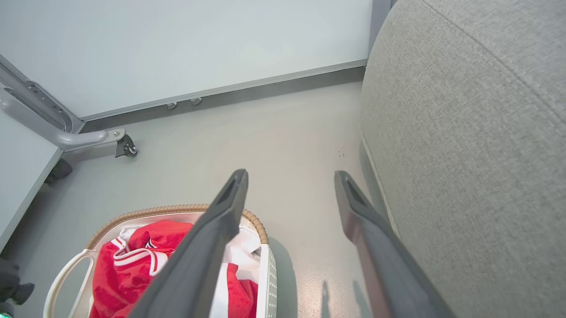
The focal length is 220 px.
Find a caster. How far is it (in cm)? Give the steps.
Pixel: (124, 148)
Edges: (125, 134), (126, 156)
Apparent size = √((126 - 125)² + (156 - 134)²) = 22 px
Actual size ≈ 6.8 cm
Depth = focal length · actual size / apparent size = 220 · 6.8 / 22 = 68.0 cm
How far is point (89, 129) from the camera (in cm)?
81.6
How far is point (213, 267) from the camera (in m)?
0.070
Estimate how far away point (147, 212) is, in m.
0.349
